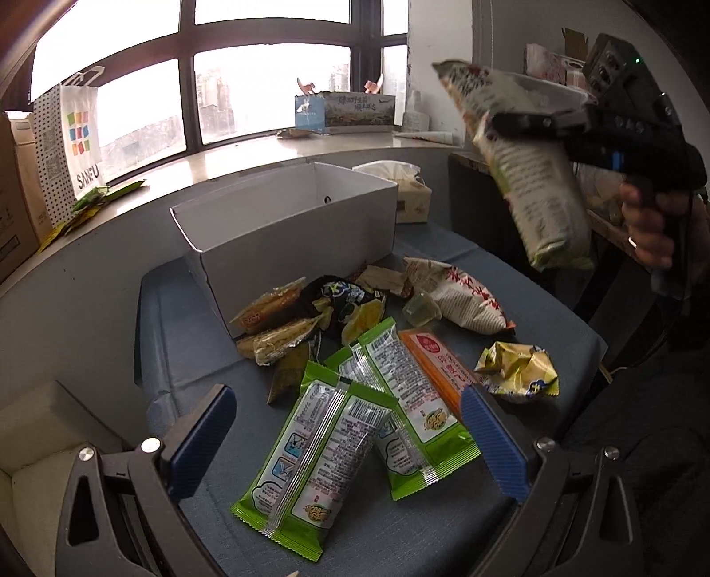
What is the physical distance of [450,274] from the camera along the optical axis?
0.317 meters

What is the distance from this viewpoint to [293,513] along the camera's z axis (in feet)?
0.516

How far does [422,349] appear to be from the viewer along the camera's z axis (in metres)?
0.261

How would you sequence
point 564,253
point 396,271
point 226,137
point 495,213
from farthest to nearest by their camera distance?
point 495,213
point 226,137
point 396,271
point 564,253

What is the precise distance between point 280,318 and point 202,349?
0.115 metres

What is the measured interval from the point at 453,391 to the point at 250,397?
194 millimetres

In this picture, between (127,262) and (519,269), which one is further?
(519,269)

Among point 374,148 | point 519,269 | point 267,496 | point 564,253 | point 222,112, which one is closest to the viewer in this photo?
point 564,253

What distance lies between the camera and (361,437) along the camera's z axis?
18.6 cm

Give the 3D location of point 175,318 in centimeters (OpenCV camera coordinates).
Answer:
(-24.6, 1.6, 32.8)

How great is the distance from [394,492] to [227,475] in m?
0.144

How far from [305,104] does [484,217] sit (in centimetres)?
83.7

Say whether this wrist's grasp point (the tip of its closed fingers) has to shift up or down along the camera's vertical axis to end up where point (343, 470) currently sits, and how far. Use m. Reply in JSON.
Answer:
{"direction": "down", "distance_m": 0.083}

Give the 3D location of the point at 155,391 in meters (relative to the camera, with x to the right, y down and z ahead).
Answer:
(-0.221, 0.095, 0.242)

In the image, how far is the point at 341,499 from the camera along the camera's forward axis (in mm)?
165

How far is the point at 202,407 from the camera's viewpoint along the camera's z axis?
8.6 centimetres

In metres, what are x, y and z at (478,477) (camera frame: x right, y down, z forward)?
(0.113, 0.150, 0.188)

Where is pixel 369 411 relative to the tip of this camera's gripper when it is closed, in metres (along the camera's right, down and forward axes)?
(0.015, 0.044, 0.066)

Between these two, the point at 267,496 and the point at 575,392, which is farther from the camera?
the point at 575,392

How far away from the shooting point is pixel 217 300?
0.861ft

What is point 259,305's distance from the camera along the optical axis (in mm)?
251

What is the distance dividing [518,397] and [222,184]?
54.2 cm

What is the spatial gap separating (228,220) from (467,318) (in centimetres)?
39.4

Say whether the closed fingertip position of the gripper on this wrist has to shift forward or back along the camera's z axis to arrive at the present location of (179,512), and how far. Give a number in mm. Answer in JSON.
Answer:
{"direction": "back", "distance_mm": 89}

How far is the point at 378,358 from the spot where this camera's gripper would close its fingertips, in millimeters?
110

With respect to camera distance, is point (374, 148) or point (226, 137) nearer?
point (374, 148)

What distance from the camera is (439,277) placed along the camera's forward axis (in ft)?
1.053
